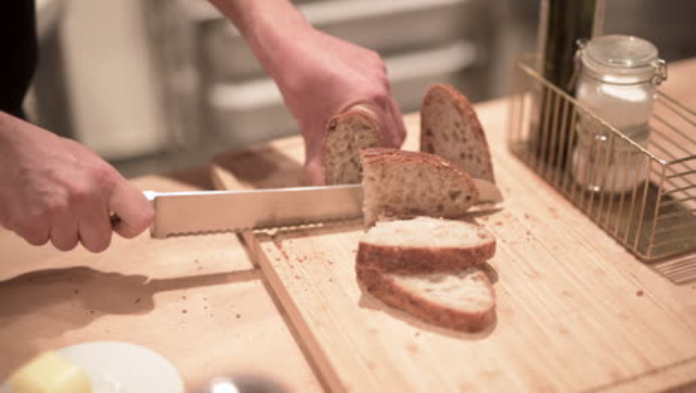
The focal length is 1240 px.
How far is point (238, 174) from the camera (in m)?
1.011
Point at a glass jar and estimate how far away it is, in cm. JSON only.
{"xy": [617, 107], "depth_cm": 92.7}
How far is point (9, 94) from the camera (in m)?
1.058
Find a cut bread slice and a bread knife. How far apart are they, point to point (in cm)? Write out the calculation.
Cut bread slice: at (424, 246), depth ≈ 84.3 cm
Bread knife: at (263, 209), depth ≈ 90.8 cm
Gap in the image plane ≈ 11.7 cm
Depth gap = 90.8 − 84.3 = 6.5 cm
Distance = √(gap in the image plane² + depth gap²) = √(11.7² + 6.5²) = 13.4 cm
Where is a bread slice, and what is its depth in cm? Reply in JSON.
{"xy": [436, 295], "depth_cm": 82.9}
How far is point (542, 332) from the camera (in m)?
0.813
